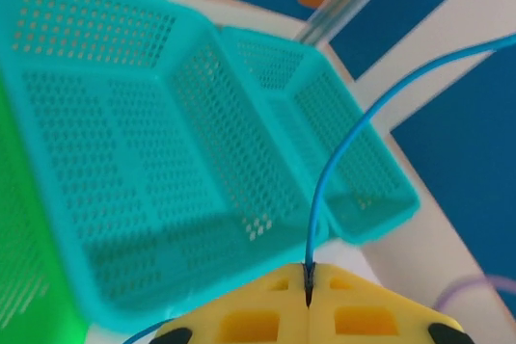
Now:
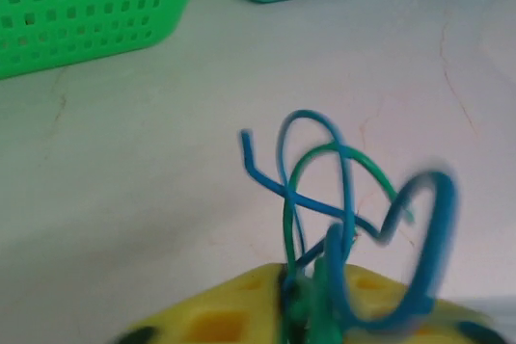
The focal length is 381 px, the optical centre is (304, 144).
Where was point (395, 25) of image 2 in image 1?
hidden
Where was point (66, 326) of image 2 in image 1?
out of view
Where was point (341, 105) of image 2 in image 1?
out of view
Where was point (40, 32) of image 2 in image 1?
out of view
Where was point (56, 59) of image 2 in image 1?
out of view
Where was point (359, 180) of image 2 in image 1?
out of view
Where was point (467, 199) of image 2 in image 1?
out of view
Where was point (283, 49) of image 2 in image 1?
out of view
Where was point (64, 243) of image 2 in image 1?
out of view
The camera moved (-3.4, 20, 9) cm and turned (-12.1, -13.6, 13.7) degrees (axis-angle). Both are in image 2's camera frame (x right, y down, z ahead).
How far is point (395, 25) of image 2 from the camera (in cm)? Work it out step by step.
Match in image 1: hidden, so can't triangulate
Estimated depth ~ 33.0 cm
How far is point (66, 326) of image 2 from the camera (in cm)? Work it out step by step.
Match in image 1: out of view, so can't triangulate
Estimated depth ~ 13.0 cm
